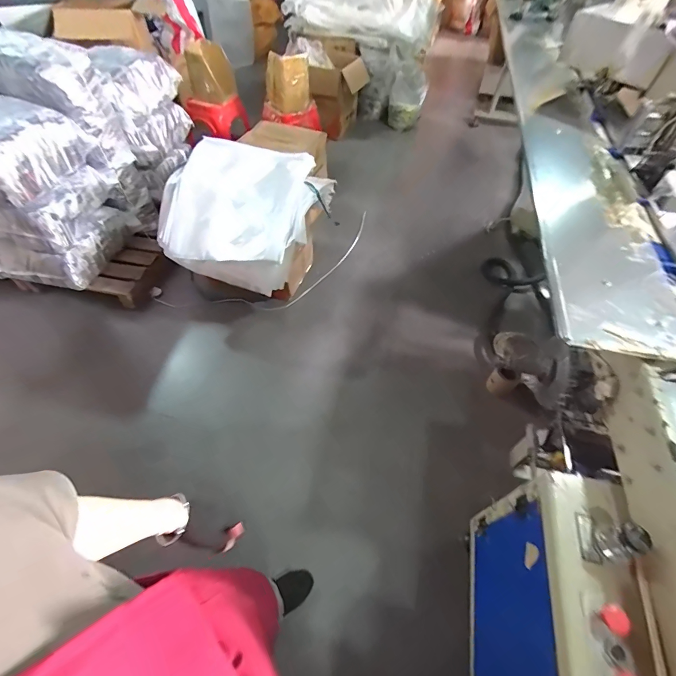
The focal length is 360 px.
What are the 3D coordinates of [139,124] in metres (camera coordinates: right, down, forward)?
(-1.050, -1.132, 1.925)

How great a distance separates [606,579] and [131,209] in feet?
7.76

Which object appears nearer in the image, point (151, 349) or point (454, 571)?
point (454, 571)

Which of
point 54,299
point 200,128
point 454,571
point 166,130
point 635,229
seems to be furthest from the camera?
point 200,128

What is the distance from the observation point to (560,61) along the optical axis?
1.78 metres

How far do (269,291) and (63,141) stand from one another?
101.2 centimetres

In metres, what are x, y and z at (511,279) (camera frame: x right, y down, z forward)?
(0.977, -0.328, 2.047)

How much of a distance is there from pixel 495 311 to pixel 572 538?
1429mm

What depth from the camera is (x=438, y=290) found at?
219.2 cm

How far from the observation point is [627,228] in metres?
1.08

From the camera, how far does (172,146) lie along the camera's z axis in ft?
7.33

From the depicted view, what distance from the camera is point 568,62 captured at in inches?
70.72

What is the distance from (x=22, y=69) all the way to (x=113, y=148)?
41.8 centimetres

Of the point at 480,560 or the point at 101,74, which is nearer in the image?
the point at 480,560

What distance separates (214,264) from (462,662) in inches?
64.62

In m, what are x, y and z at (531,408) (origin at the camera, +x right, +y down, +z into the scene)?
(0.819, 0.300, 1.542)

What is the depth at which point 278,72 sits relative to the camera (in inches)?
88.29

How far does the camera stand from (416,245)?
2.37 m

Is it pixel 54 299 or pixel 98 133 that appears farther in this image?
pixel 54 299

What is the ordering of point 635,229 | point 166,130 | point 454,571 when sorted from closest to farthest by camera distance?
point 635,229, point 454,571, point 166,130

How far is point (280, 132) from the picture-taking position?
2.23 m

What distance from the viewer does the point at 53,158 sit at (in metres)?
1.43

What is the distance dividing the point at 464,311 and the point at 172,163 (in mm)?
1962
